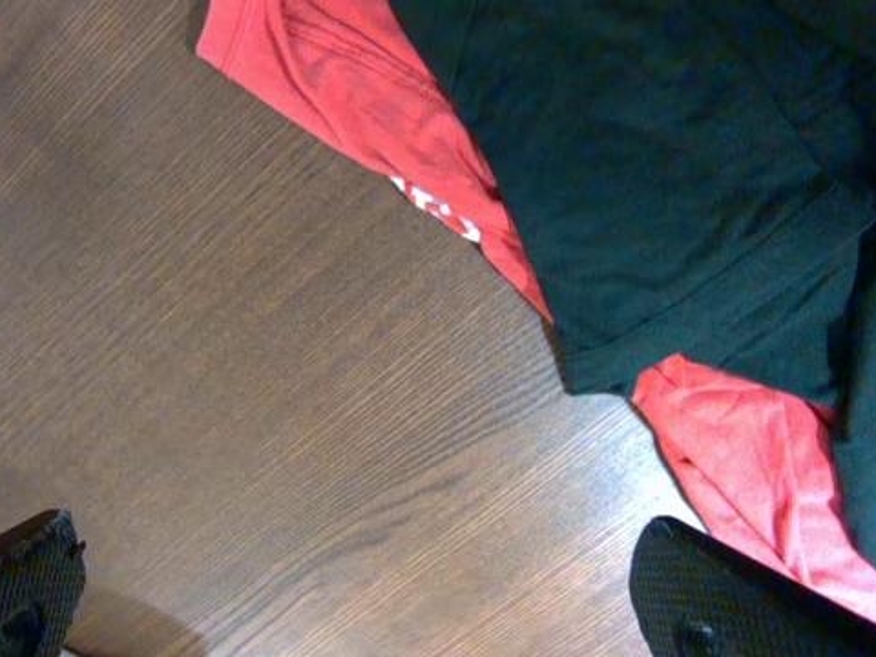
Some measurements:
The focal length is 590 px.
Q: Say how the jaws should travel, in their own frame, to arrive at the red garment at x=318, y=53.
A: left 0.020 m, up 0.073 m, forward 0.244 m
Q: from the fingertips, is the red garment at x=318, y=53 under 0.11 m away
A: no
